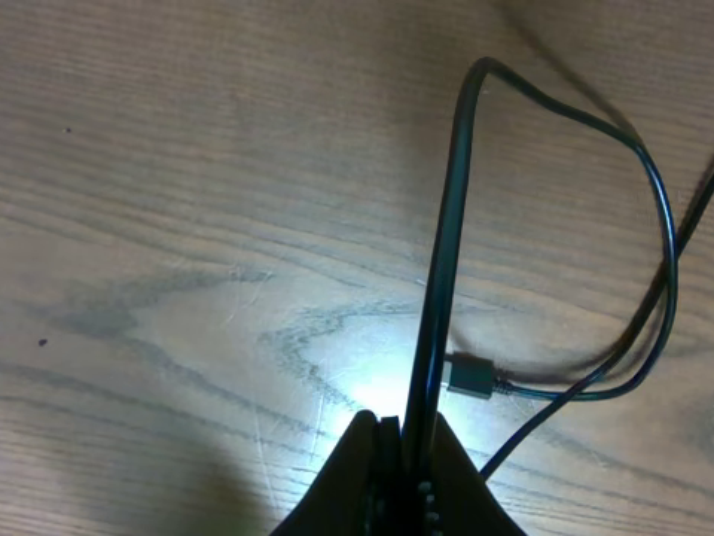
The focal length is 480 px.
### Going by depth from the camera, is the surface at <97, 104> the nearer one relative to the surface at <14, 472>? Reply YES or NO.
YES

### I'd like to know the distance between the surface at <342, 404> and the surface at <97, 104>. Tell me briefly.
I get 7.1 in.

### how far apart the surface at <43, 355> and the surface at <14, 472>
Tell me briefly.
About 2.7 in.

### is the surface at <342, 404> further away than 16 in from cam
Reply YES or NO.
NO

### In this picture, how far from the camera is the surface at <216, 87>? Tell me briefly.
The depth is 8.8 in.

